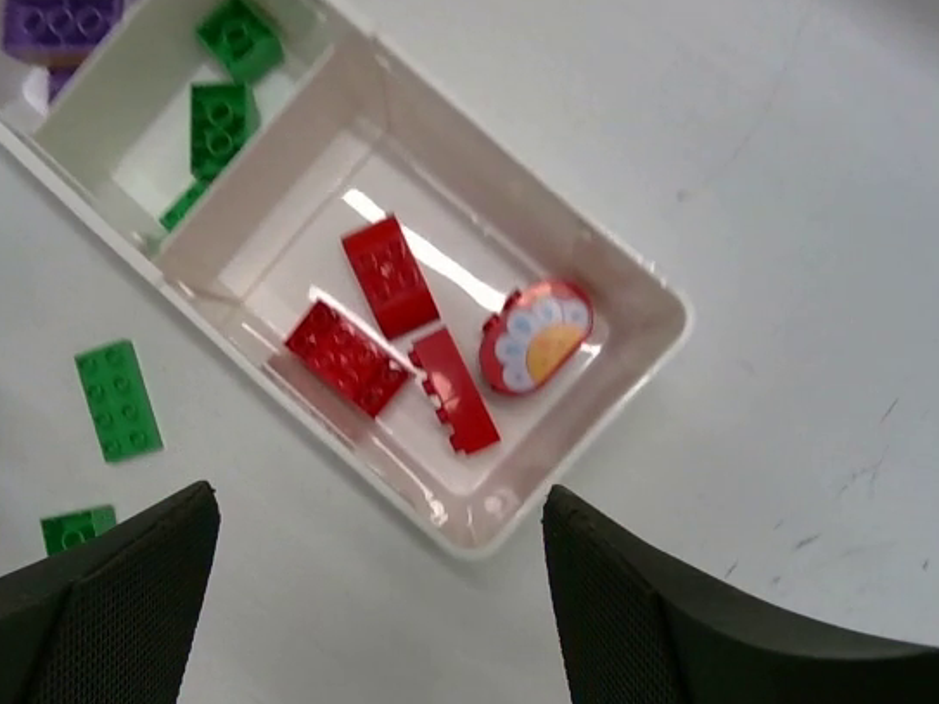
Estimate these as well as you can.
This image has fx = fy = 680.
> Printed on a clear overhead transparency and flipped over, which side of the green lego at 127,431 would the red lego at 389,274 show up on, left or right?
left
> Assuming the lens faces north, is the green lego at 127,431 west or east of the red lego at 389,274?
west
